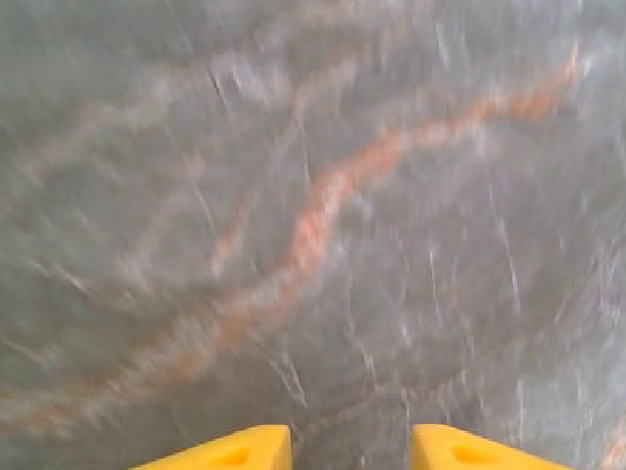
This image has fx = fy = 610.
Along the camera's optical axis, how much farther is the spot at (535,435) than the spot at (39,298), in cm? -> about 5.3 cm
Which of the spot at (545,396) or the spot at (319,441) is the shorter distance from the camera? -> the spot at (319,441)
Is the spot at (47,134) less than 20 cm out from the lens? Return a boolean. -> true
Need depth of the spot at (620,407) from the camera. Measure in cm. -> about 16.0 cm
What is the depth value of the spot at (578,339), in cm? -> about 14.9 cm
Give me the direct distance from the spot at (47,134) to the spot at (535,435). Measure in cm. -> about 12.5 cm
